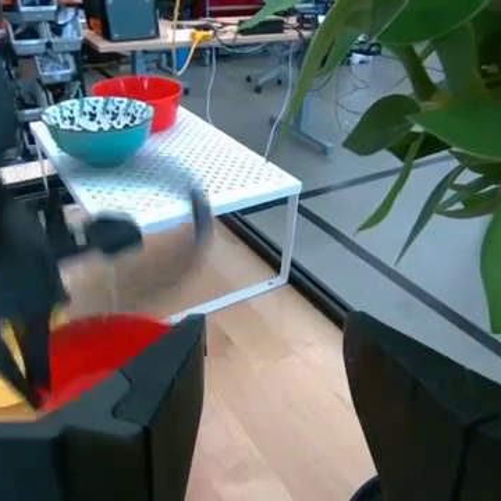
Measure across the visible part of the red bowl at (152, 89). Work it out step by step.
Physical size ≈ 12.3 cm
Edge pixels: (93, 91), (177, 108)
Size in the image = sqrt((177 - 93)^2 + (108 - 91)^2) = 86 px
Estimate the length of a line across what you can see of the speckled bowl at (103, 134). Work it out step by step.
Physical size ≈ 10.0 cm
Edge pixels: (50, 132), (149, 132)
Size in the image = 149 - 50 = 99 px
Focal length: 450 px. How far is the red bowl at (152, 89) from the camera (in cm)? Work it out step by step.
Depth = focal length * physical size / size in the image = 450 * 12.3 / 86 = 64.4 cm
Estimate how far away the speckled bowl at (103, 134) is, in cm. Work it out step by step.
Depth = focal length * physical size / size in the image = 450 * 10.0 / 99 = 45.5 cm
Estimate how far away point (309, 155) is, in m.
3.06
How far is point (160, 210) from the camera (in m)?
0.43
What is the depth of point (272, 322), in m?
0.50
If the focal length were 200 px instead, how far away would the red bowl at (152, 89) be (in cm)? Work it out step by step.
Depth = focal length * physical size / size in the image = 200 * 12.3 / 86 = 28.6 cm
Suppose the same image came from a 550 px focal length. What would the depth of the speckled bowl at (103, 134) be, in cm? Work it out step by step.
Depth = focal length * physical size / size in the image = 550 * 10.0 / 99 = 55.6 cm
